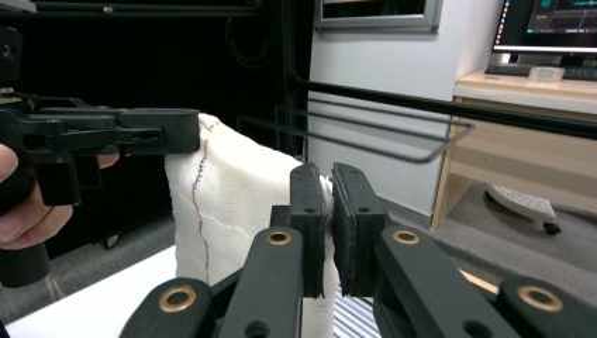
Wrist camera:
Compute the depth of the spot at <72, 316> in camera coordinates. (Unit: centimeters) Digits only.
40.3
Estimate how far from the lens the spot at <479, 20> is. (Unit: centimeters) Digits only.
122.2
Could you estimate how far the spot at <411, 175> is from the camera (centimeters)? Digits only.
151.1
Give the depth of the spot at <248, 238> relative to the camera. (Unit: centimeters) Digits only.
16.9
How far from the camera would you say the spot at <85, 111> is (centimeters)? Digits only.
18.0
Distance of the spot at <64, 313> from the lens (centimeters)? Digits only.
40.5
